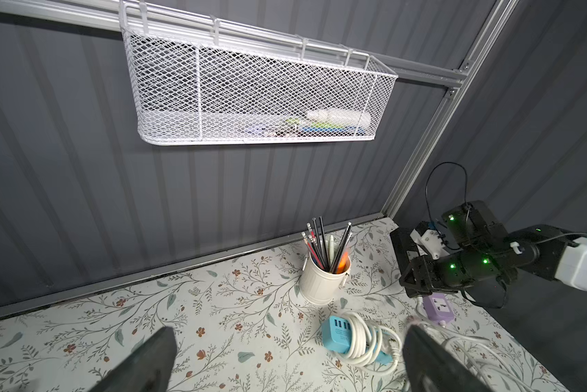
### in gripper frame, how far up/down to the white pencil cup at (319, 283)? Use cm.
down 28.0 centimeters

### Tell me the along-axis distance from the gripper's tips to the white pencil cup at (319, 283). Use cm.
31.8 centimeters

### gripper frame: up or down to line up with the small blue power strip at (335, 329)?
down

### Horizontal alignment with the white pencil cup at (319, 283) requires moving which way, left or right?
right

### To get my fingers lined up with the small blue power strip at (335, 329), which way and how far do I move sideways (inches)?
right 3.6 inches

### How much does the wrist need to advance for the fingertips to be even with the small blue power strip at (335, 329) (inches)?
9.3 inches

